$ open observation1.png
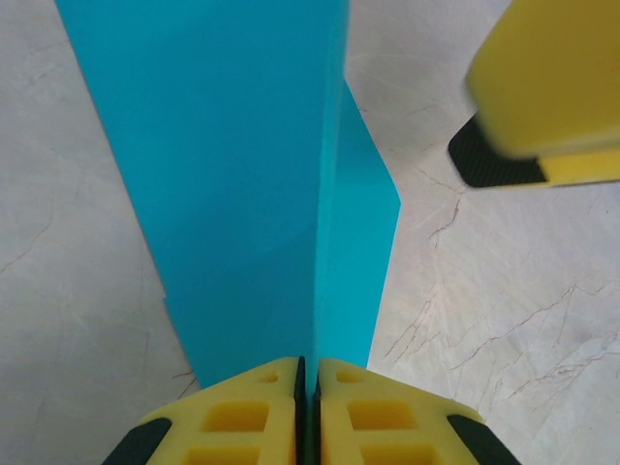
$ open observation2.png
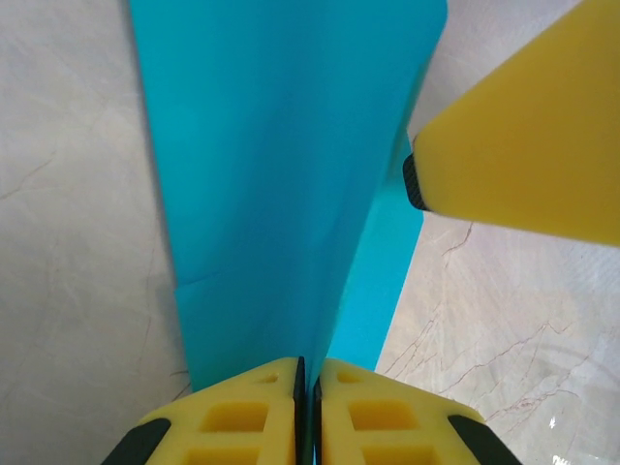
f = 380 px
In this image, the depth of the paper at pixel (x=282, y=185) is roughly 10.6 cm.
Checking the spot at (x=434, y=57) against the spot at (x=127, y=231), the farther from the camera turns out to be the spot at (x=434, y=57).
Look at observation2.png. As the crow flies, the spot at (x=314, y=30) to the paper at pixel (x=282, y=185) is 5.2 cm.
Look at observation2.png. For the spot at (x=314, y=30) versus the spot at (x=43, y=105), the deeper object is the spot at (x=314, y=30).
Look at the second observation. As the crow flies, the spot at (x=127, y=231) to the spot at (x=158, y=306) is 1.8 cm.
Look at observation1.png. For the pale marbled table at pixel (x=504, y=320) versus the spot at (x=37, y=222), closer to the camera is the spot at (x=37, y=222).
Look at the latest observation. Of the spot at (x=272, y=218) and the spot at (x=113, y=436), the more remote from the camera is the spot at (x=272, y=218).
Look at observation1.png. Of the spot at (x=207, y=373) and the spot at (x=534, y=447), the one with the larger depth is the spot at (x=534, y=447).
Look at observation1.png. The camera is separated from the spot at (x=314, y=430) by 7.6 cm.
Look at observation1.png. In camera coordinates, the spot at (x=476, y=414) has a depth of 6.4 cm.
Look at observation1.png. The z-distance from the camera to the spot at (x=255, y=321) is 10.6 cm.
